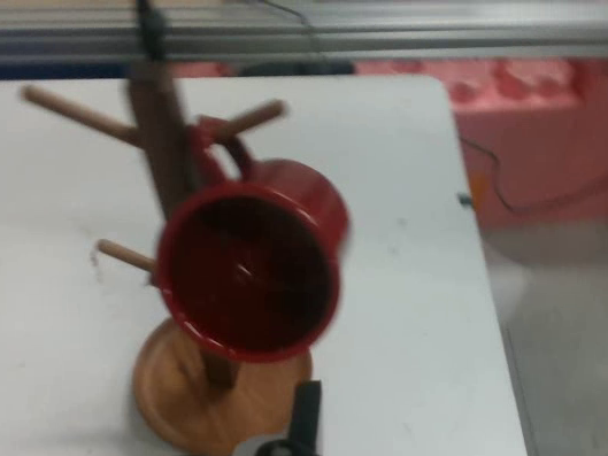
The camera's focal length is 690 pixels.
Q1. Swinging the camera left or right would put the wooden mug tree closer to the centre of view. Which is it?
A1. left

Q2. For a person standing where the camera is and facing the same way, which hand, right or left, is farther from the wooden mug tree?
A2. right

